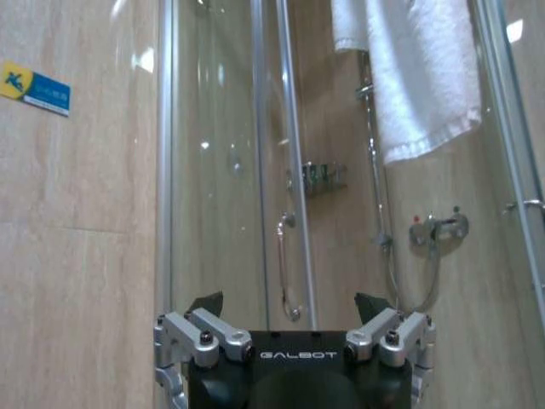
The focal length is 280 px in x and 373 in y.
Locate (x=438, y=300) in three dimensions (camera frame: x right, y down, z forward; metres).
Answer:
(0.621, 0.256, 1.058)

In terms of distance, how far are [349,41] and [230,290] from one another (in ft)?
1.662

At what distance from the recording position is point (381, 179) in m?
1.252

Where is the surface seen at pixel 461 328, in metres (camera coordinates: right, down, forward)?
(0.671, 0.317, 0.997)

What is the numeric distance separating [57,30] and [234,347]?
33.86 inches

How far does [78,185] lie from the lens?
0.678 metres

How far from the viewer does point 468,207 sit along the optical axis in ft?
3.388

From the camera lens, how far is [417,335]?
0.144m

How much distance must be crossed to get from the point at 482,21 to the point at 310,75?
0.927m

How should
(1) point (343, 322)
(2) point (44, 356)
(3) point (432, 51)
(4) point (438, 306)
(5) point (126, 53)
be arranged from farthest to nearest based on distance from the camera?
(1) point (343, 322)
(4) point (438, 306)
(5) point (126, 53)
(2) point (44, 356)
(3) point (432, 51)

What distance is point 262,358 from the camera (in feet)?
0.416

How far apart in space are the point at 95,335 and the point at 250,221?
42.1cm

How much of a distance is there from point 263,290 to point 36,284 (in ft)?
1.596

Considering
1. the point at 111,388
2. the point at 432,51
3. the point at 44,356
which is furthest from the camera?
the point at 111,388

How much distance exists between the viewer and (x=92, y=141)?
2.348 feet

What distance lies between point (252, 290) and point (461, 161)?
36.62 inches

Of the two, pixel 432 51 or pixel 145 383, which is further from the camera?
pixel 145 383

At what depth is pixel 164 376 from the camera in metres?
0.146

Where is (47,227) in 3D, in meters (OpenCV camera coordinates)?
(-0.511, 0.028, 0.620)

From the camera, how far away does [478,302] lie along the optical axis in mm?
979

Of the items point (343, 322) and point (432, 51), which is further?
point (343, 322)

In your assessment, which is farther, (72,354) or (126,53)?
(126,53)

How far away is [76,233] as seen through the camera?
0.658 metres
